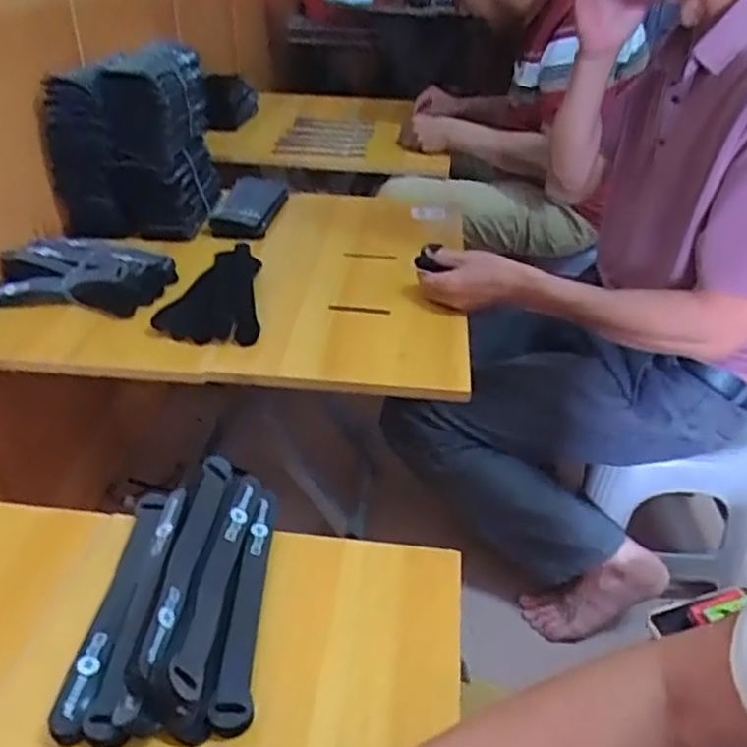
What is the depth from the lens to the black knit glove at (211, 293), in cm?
84.7
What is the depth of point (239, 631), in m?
0.484
